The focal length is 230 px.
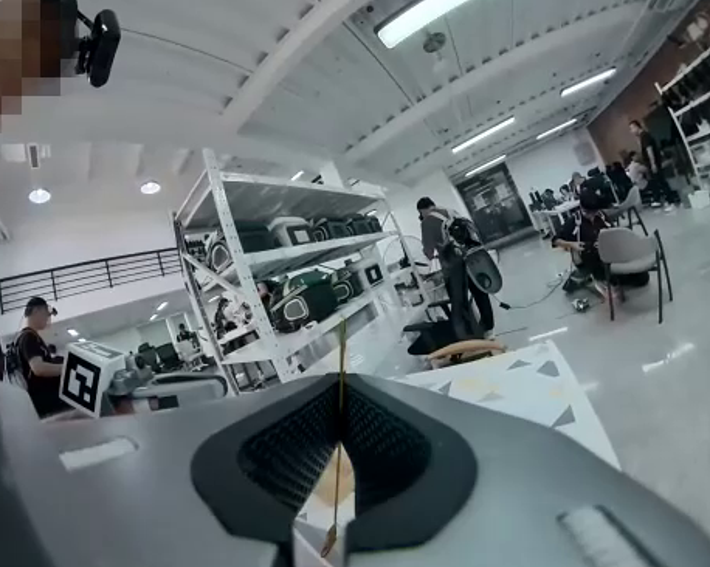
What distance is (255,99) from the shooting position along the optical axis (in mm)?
1378

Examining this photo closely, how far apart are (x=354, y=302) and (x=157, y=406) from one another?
4.256 ft

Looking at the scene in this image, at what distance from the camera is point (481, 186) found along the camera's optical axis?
456.6 centimetres

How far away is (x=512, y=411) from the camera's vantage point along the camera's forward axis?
460 millimetres

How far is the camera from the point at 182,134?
134.4 centimetres

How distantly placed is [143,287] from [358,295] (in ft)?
22.250

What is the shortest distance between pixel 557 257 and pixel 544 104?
2869 millimetres

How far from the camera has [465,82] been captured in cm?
210.9

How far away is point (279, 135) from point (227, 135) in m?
0.682

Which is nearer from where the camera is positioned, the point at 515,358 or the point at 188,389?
the point at 188,389

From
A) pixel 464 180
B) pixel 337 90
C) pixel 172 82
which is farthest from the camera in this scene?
pixel 464 180

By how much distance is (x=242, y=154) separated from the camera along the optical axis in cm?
192.7

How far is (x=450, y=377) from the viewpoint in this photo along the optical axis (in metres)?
0.723

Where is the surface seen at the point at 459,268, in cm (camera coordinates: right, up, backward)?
(74.2, 9.7, -158.8)

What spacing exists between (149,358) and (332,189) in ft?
19.852

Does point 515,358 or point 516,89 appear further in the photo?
point 516,89

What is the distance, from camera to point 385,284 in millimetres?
1847

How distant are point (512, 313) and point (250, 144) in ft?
10.944

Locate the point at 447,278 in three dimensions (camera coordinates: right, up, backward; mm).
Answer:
(663, 33, -1630)

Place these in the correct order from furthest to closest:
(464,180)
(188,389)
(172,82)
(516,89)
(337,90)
1. (464,180)
2. (516,89)
3. (337,90)
4. (172,82)
5. (188,389)

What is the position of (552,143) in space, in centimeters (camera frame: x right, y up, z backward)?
(415.5, 281.1, -354.0)

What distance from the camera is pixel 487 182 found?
4450 millimetres

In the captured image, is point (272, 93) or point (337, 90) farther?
point (337, 90)
